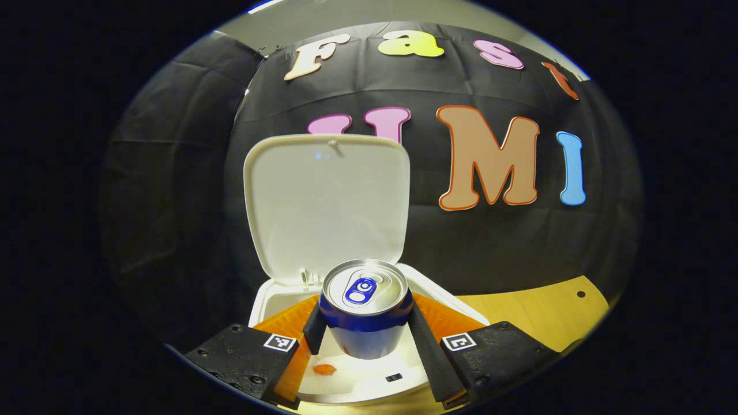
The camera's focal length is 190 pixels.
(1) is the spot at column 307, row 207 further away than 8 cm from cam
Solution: Yep.
